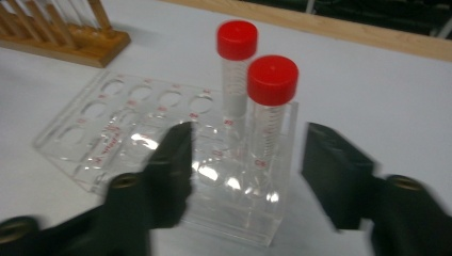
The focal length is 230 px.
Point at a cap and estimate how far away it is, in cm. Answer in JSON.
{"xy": [272, 70], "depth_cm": 9.2}
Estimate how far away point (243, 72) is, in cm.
12.1
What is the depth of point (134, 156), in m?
0.139
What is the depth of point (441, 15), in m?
1.504
